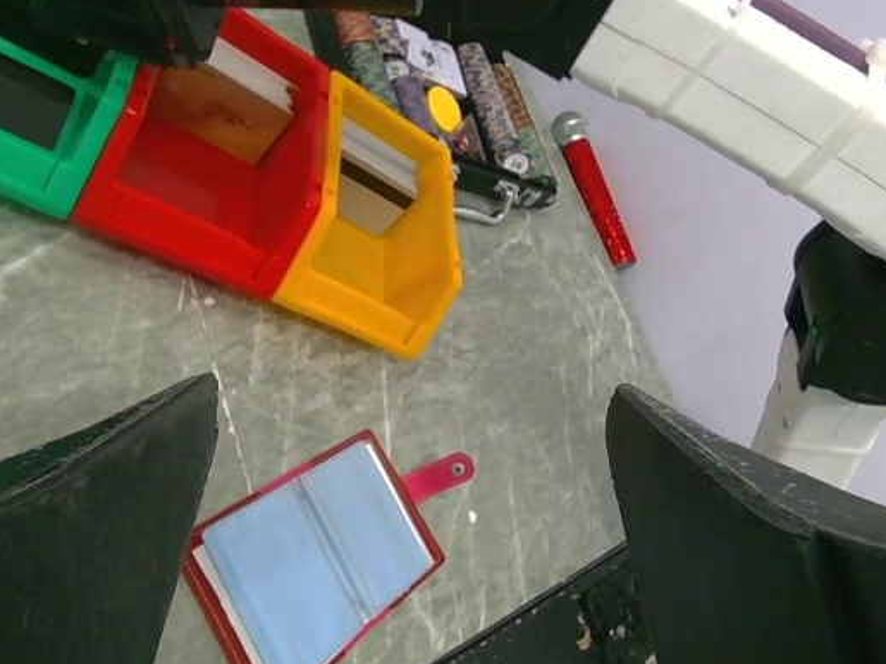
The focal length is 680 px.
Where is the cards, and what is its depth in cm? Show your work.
Location: (301, 561)
Endpoints: (270, 483), (387, 614)
Apparent size = √((387 - 270)² + (614 - 483)²) = 176 px
True size ≈ 10.6 cm
Depth = focal length × true size / apparent size = 680 × 10.6 / 176 = 41.0 cm
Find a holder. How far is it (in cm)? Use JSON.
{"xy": [393, 274], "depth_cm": 53.2}
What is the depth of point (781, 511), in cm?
7.9
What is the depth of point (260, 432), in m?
0.409
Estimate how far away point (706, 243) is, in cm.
83.5
